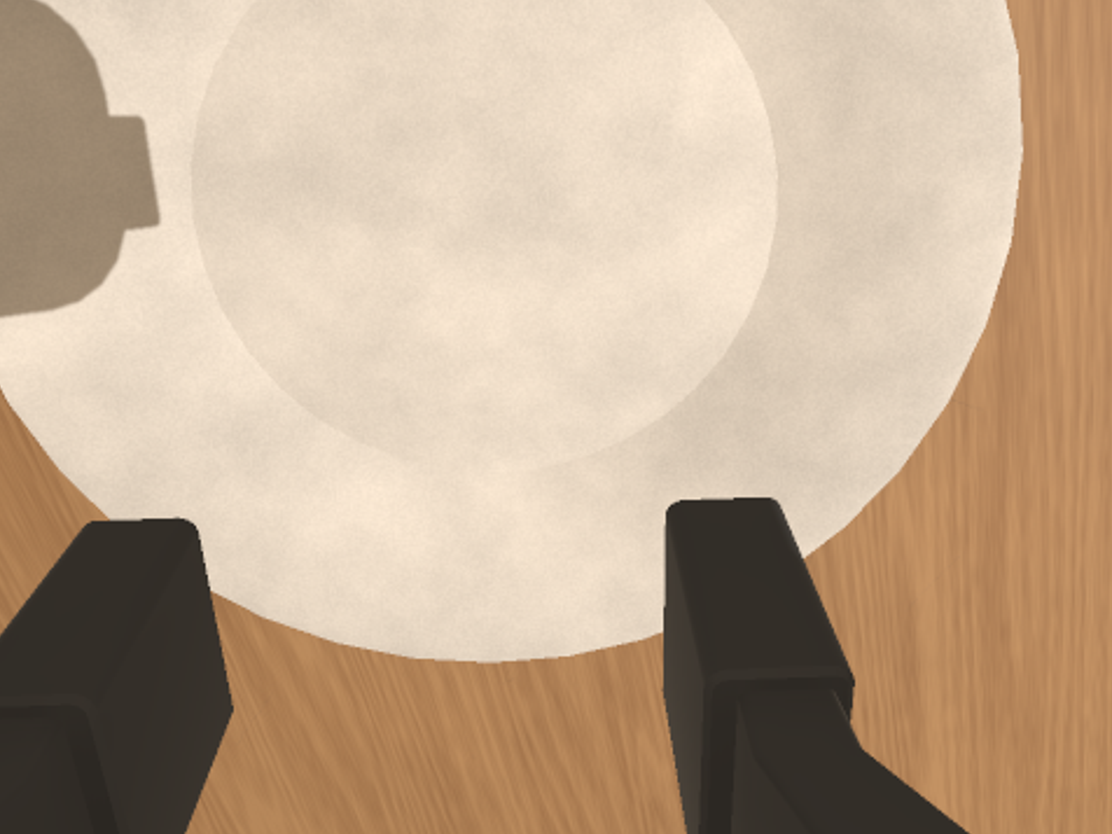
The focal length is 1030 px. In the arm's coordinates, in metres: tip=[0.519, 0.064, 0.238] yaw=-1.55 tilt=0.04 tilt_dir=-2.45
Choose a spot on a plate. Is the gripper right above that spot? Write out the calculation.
Plate: at (470, 195)
Where the gripper would land: (481, 188)
Offset right in the image ≈ -0.003 m
Offset up in the image ≈ -0.002 m
Image right, in the arm's axes = (cos(yaw), sin(yaw)) = (cos(-1.55), sin(-1.55)) = (0.021, -1.000)
Image up, in the arm's axes = (-sin(yaw), cos(yaw)) = (1.000, 0.021)
Move = offset right · image right + offset up · image up = -0.003 · (0.021, -1.000) + (-0.002) · (1.000, 0.021) = (-0.002, 0.003) m
Goal = tip + move = (0.519, 0.064) + (-0.002, 0.003) = (0.517, 0.067) m
Distance to move = √((-0.002)² + 0.003²) = 0.004 m
Lined up (within 0.02 m)? 0.004 < 0.02, so yes
